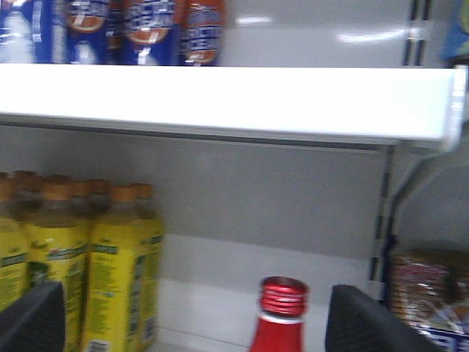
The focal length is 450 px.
In terms of real-world dimensions, which object is larger, the yellow label or the cap at pixel 284,295?

yellow label

Which way, closer to the camera or farther from it, must the cap at pixel 284,295 be carried to arrive at the yellow label?

farther

Picture the camera frozen in place: which way must the yellow label move to reach the horizontal centre of the image?

right

